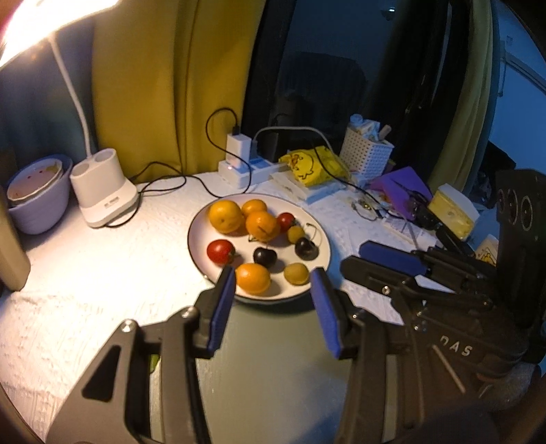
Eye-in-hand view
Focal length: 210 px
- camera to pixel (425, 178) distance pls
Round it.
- About 80 cm.
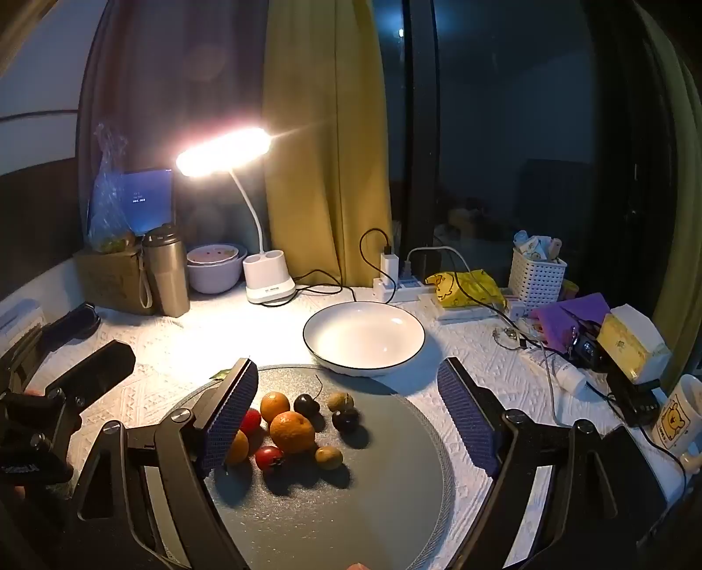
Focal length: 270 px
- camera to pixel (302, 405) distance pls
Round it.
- About 27 cm.
